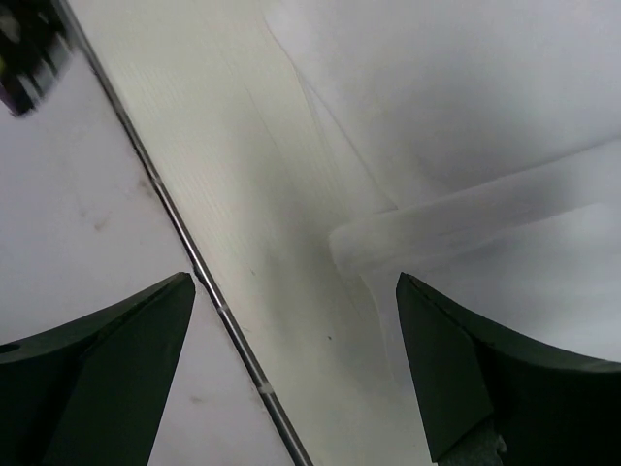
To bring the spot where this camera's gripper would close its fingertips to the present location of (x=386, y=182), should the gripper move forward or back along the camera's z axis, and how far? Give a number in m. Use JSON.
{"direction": "forward", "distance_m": 0.024}

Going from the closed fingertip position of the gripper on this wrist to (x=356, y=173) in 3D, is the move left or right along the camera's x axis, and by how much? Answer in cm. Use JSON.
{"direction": "right", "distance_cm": 2.8}

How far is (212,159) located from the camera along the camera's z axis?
0.721 ft

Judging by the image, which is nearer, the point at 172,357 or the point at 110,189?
the point at 172,357

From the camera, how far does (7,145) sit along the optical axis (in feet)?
1.06

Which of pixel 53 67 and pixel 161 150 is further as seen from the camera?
pixel 53 67

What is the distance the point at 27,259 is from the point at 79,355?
1.300 ft

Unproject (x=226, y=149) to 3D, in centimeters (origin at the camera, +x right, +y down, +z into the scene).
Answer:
(-4.7, -5.0, 21.2)

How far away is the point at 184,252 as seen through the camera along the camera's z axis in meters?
0.26

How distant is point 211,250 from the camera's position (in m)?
0.25

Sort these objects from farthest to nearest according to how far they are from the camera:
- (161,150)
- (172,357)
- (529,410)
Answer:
(161,150), (172,357), (529,410)

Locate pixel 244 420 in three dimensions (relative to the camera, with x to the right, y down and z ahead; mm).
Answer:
(-51, 139, 289)

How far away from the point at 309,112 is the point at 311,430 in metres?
0.21

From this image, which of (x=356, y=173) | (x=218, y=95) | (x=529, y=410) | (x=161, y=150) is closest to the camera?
(x=529, y=410)

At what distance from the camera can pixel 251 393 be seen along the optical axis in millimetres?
272

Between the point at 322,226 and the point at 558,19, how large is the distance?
12.5 cm

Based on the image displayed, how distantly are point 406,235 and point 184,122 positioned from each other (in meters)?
0.14

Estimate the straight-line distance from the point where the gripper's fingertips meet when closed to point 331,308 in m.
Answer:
0.07

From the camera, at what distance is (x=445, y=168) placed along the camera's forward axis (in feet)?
0.52

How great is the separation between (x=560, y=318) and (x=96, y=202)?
0.30 metres

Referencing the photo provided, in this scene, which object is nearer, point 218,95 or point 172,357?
point 172,357

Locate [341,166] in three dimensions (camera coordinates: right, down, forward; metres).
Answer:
(0.014, -0.035, 0.182)

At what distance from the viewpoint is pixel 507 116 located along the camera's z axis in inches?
5.54

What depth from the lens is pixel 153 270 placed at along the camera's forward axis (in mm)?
280

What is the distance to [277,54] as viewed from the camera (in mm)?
178

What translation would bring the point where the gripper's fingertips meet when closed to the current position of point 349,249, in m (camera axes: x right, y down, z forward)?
(0.026, -0.011, 0.045)

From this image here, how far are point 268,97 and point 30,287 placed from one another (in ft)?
1.25
